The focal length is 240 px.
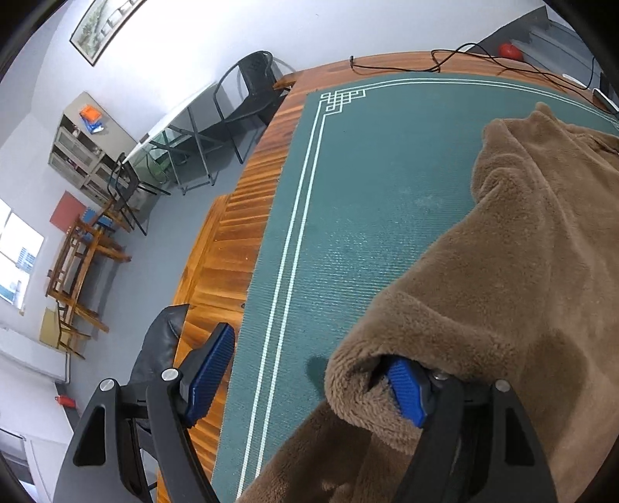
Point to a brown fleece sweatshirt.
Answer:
(542,240)

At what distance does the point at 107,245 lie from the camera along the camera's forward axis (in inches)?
82.31

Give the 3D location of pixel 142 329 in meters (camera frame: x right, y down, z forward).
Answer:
(-1.197, 0.479, 1.408)

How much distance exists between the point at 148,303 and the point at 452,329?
1.90m

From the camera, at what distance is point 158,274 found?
1583 mm

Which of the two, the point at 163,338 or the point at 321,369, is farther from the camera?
the point at 163,338

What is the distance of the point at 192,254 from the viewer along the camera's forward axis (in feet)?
2.52

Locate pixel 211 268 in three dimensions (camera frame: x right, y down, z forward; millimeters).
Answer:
(-103, 4, 247)

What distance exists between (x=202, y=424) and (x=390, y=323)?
0.19m

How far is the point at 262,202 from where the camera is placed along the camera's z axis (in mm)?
261

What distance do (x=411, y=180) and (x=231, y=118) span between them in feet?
5.58

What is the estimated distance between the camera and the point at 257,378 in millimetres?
167

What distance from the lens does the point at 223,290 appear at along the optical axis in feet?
0.74

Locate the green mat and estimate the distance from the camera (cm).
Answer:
[368, 217], 19.3 cm

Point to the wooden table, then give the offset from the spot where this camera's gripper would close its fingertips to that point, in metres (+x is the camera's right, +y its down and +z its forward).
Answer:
(232, 248), offset (-0.078, -0.052, 0.116)

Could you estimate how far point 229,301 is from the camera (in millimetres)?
215

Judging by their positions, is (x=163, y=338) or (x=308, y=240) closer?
(x=308, y=240)

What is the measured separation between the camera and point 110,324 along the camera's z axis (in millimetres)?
1677

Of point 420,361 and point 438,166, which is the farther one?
point 438,166

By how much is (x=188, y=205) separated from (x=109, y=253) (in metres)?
1.11

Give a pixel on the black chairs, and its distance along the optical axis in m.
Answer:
[248, 97], 1.522 m
